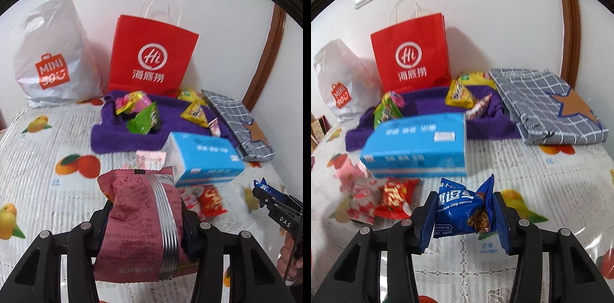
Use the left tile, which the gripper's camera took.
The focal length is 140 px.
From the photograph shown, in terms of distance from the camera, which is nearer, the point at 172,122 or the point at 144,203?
the point at 144,203

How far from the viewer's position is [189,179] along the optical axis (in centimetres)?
22.8

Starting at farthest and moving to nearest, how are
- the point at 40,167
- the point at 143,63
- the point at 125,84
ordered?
the point at 125,84 → the point at 143,63 → the point at 40,167

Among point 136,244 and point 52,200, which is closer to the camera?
point 136,244

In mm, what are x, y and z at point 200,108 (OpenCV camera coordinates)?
(143, -128, 394)

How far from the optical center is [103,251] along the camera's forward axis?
0.059 metres

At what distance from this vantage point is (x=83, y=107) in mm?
348

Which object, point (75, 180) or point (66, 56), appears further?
point (66, 56)

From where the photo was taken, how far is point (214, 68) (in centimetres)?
50.9

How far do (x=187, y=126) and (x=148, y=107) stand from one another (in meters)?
0.147

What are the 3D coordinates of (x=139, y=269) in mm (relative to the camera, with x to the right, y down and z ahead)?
(-6, 66, 60)

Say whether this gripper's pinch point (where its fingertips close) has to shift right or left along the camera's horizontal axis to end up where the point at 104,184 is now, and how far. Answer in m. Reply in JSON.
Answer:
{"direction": "left", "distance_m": 0.033}

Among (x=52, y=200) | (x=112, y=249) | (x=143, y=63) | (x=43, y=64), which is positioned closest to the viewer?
(x=112, y=249)

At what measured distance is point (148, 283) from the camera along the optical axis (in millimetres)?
123

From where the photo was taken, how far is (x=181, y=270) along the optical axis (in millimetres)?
67

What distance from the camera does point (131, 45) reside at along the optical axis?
310 mm

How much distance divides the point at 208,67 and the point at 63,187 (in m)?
0.645

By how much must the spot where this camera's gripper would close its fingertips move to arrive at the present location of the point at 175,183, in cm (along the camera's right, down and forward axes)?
(4.7, 0.9, 10.6)

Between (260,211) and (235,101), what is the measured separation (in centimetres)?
48.8

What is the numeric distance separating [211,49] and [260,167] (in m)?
0.489

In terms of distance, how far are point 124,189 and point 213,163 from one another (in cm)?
18.3

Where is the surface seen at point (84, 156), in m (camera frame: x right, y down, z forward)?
(-0.121, 0.008, 0.240)

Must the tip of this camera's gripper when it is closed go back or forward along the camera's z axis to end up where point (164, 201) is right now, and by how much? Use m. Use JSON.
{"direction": "back", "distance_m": 0.037}

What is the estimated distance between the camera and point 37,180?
0.585 feet

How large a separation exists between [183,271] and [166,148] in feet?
0.727

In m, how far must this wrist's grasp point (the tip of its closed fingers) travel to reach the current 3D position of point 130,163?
0.137

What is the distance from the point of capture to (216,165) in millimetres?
228
